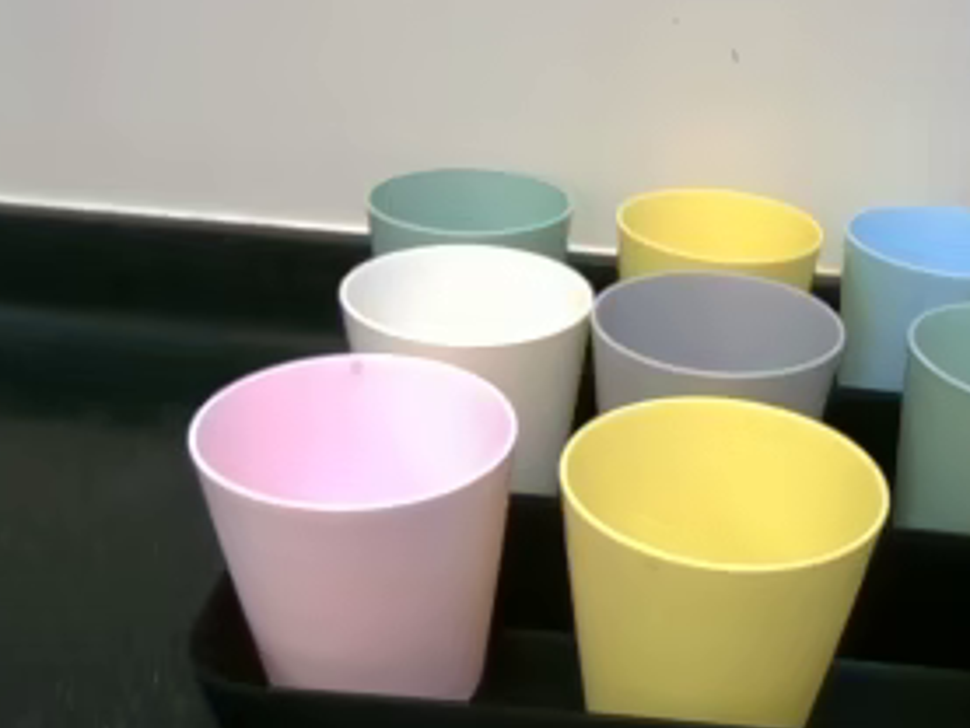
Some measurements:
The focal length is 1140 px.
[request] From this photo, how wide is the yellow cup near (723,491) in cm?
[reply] 6.4 centimeters
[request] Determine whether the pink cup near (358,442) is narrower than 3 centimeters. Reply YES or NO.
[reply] NO
